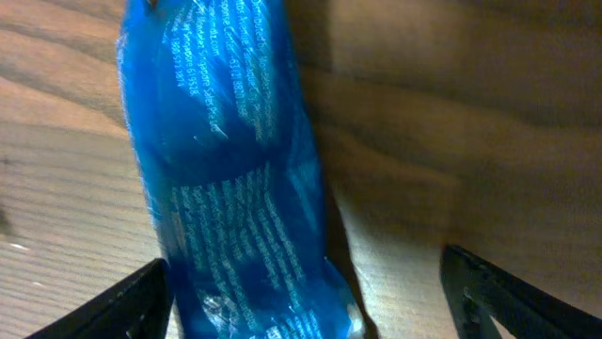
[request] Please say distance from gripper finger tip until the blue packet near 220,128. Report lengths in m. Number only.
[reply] 0.052
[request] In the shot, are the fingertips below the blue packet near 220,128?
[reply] yes
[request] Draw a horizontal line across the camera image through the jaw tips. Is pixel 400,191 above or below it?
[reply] above
